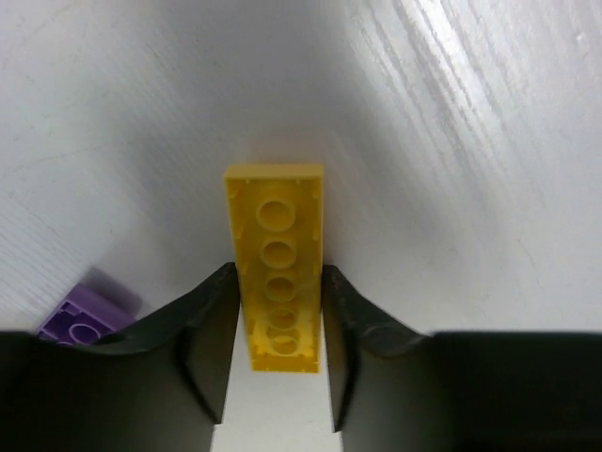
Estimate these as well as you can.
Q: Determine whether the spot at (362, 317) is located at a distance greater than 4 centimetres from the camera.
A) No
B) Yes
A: B) Yes
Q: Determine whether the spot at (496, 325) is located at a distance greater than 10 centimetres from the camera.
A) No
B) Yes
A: B) Yes
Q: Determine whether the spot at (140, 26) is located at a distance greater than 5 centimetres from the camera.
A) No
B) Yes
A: B) Yes
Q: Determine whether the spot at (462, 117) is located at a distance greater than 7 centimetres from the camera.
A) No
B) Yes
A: B) Yes
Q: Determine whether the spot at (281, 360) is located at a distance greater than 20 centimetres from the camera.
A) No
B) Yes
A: A) No
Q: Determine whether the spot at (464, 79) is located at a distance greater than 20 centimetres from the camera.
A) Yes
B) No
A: B) No
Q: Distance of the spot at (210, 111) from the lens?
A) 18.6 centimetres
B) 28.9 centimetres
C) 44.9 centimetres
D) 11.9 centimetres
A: D) 11.9 centimetres
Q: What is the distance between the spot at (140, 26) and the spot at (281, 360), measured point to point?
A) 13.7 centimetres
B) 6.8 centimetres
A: A) 13.7 centimetres
